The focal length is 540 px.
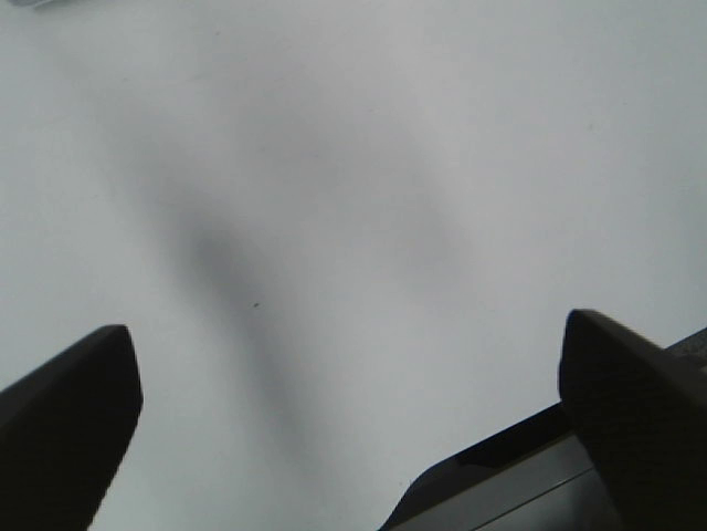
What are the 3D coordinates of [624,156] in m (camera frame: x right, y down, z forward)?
(0.177, -0.055, 0.355)

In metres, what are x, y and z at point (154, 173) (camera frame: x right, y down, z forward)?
(-0.110, -0.038, 0.306)

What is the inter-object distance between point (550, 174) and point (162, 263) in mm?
242

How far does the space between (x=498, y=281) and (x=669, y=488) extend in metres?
0.259

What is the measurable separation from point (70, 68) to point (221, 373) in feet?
0.612

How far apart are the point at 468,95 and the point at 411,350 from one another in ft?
0.525

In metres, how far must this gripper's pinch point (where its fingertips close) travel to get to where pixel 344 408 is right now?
0.218

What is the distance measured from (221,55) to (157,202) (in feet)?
0.297

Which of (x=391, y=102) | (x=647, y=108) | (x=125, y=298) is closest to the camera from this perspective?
(x=125, y=298)

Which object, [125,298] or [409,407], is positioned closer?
[125,298]

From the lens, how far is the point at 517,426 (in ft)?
1.169

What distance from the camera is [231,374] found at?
316mm

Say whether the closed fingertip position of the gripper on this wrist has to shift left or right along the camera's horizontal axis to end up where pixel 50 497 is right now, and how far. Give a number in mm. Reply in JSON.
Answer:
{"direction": "left", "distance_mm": 48}

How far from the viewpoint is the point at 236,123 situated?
31.3 cm

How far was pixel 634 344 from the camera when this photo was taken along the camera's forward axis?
0.101m

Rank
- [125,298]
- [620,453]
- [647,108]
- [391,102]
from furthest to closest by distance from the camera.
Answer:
[647,108], [391,102], [125,298], [620,453]

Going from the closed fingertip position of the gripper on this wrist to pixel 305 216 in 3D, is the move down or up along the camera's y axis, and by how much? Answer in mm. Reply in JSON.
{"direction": "up", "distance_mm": 46}

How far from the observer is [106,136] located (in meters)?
0.301

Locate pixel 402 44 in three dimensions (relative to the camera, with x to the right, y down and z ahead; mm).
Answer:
(31, -118, 328)

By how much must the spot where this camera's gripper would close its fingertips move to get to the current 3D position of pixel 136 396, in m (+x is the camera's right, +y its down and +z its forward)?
(-0.047, 0.002, 0.000)

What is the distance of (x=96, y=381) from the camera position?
10.2 centimetres

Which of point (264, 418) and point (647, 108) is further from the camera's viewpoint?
point (647, 108)

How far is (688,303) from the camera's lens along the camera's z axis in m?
0.368

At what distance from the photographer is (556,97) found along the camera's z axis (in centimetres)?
34.6

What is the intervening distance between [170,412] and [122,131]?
0.522 ft

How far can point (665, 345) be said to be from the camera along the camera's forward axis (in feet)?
1.197

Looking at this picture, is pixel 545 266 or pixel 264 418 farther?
pixel 545 266
